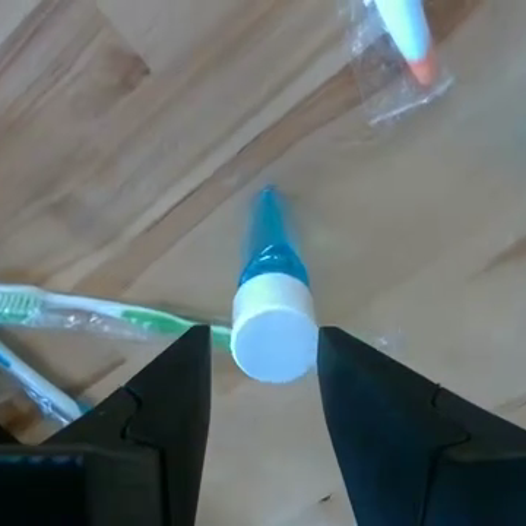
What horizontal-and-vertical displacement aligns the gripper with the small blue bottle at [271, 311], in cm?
right by 0.2 centimetres; up by 0.9 centimetres
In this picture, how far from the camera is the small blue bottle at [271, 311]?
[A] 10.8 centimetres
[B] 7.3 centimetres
[A] 10.8 centimetres
